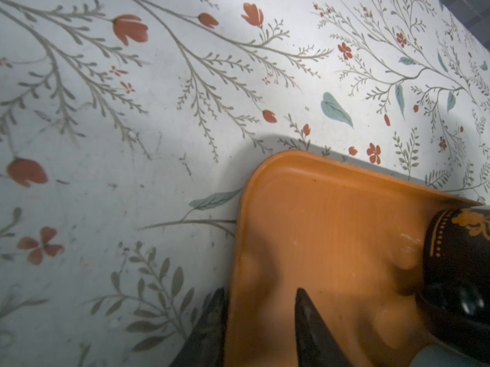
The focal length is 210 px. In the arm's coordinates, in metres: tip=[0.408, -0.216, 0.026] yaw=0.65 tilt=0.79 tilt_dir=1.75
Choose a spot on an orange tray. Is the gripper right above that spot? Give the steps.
Orange tray: pixel (332, 222)
Spot straight below the gripper: (252, 298)
Offset right in the picture ≈ 0.053 m
Offset up in the picture ≈ 0.035 m
Picture right, in the arm's axes = (cos(yaw), sin(yaw)) = (cos(0.65), sin(0.65)) = (0.796, 0.605)
Picture up, in the arm's axes = (-sin(yaw), cos(yaw)) = (-0.605, 0.796)
Move = offset right · picture right + offset up · picture up = 0.053 · (0.796, 0.605) + 0.035 · (-0.605, 0.796) = (0.021, 0.060) m
Goal = tip + move = (0.408, -0.216) + (0.021, 0.060) = (0.429, -0.156) m
Distance to move = √(0.021² + 0.060²) = 0.064 m
Lined up (within 0.02 m)? 0.064 ≥ 0.02, so no
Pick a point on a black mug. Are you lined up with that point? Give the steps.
Black mug: pixel (485, 298)
Spot straight below the gripper: (252, 298)
Offset right in the picture ≈ 0.137 m
Offset up in the picture ≈ -0.007 m
Picture right, in the arm's axes = (cos(yaw), sin(yaw)) = (cos(0.65), sin(0.65)) = (0.796, 0.605)
Picture up, in the arm's axes = (-sin(yaw), cos(yaw)) = (-0.605, 0.796)
Move = offset right · picture right + offset up · picture up = 0.137 · (0.796, 0.605) + (-0.007) · (-0.605, 0.796) = (0.113, 0.077) m
Goal = tip + move = (0.408, -0.216) + (0.113, 0.077) = (0.521, -0.139) m
Distance to move = √(0.113² + 0.077²) = 0.137 m
Lined up (within 0.02 m)? 0.137 ≥ 0.02, so no
